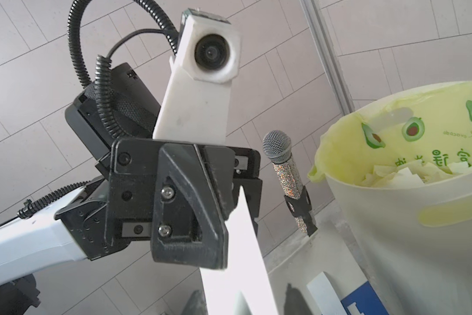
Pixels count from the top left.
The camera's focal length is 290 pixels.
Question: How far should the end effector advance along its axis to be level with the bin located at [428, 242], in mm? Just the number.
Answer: 193

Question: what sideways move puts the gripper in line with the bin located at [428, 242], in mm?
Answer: 213 right

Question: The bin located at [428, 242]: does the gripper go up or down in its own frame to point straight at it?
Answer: down

